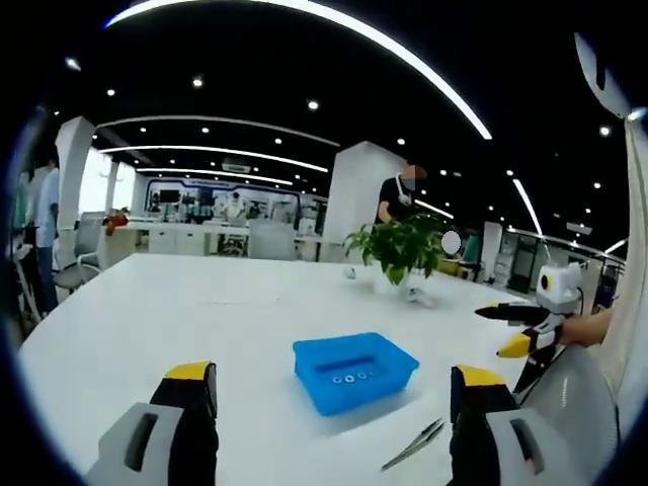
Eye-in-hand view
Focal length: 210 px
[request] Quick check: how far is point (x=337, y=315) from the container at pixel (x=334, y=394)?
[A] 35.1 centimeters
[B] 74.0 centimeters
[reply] A
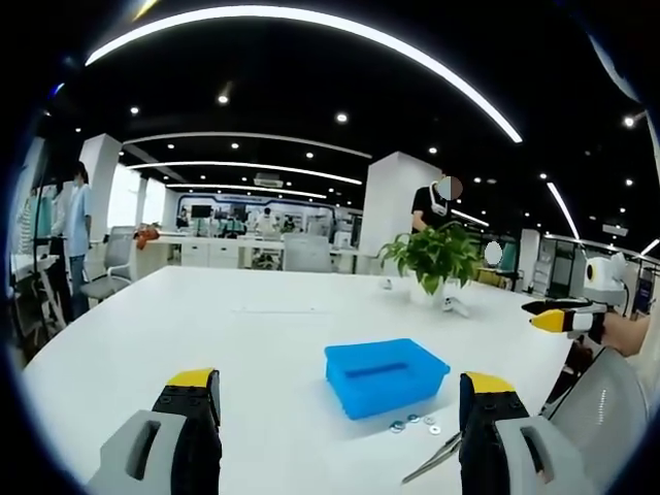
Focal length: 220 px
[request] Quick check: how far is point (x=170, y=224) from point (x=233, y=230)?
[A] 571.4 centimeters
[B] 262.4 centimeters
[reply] B
